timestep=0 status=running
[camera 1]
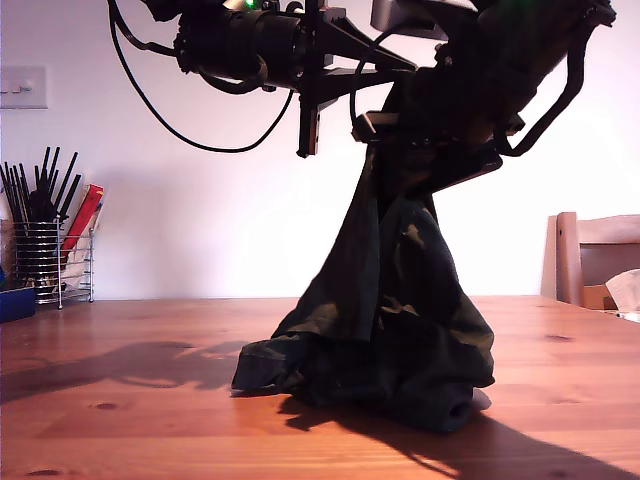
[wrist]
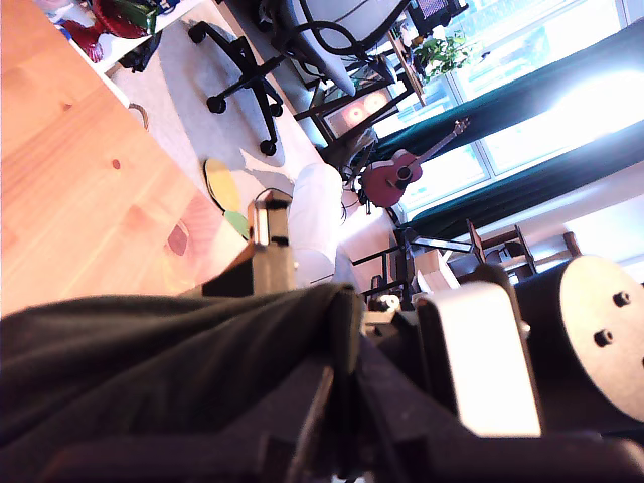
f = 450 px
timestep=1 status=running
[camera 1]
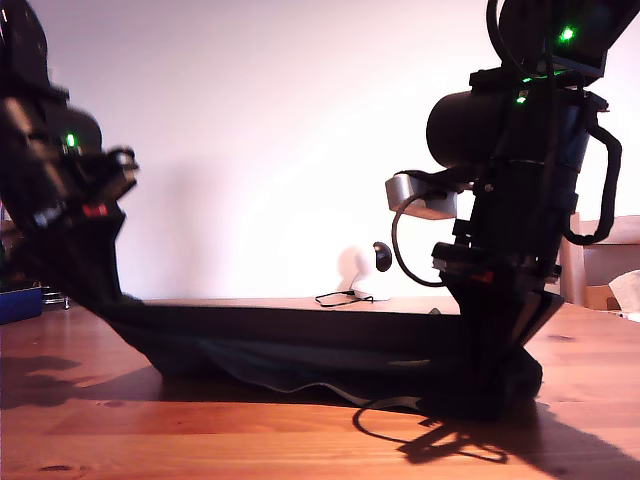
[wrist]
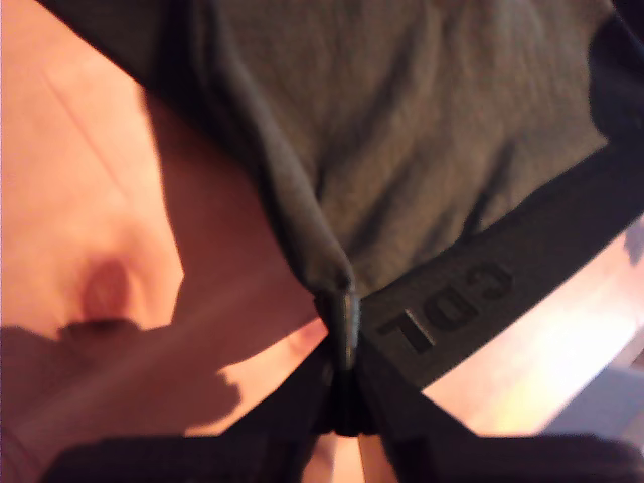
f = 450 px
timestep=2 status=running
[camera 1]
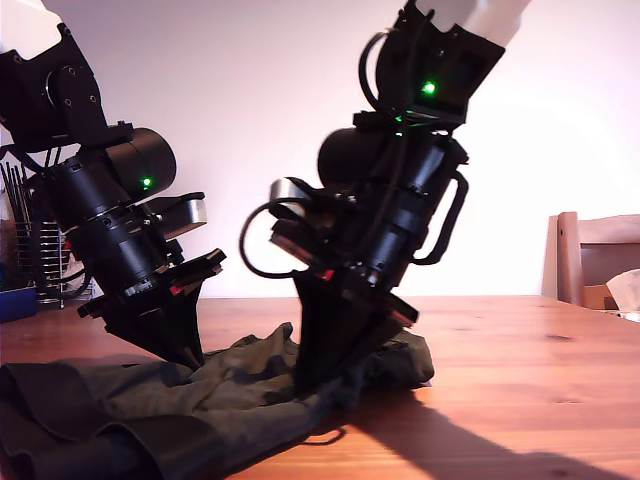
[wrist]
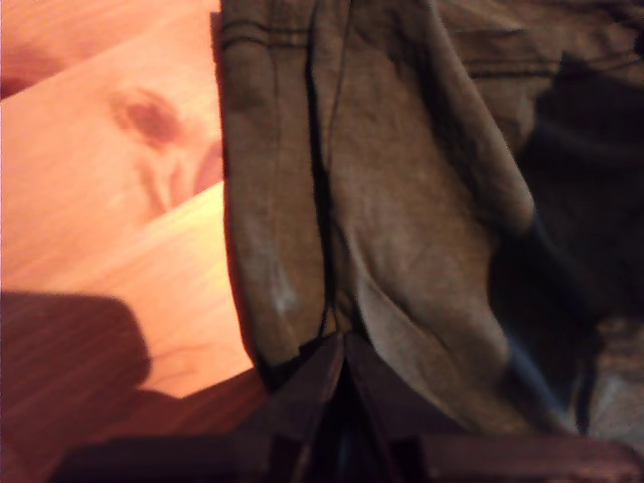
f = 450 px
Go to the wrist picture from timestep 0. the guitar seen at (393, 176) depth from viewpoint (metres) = 4.33
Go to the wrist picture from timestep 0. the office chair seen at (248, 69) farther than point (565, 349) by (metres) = 2.52
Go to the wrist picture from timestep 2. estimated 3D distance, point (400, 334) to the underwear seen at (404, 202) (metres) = 0.04
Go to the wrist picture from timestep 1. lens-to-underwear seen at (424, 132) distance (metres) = 0.21
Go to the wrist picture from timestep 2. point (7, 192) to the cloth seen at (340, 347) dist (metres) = 0.10
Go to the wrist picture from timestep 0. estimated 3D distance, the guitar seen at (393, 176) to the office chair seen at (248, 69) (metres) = 2.01
